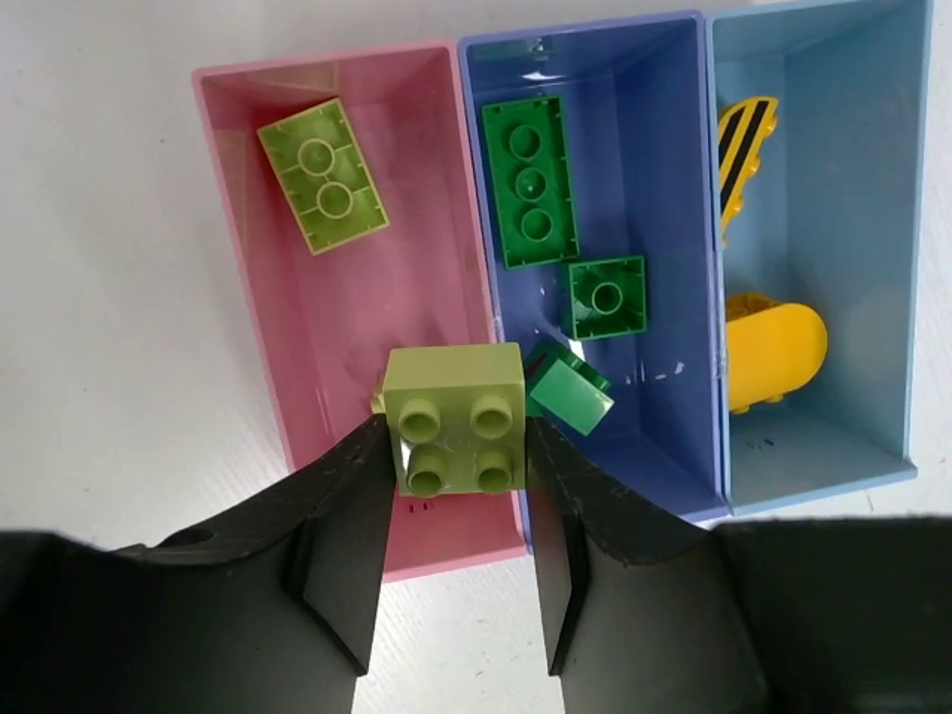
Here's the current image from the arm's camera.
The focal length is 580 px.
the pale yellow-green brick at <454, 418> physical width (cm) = 3.2
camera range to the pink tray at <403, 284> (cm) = 24.6
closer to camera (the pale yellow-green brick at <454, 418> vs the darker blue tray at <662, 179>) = pale yellow-green brick
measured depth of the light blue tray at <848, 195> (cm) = 22.0
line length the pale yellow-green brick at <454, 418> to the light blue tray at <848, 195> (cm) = 18.6
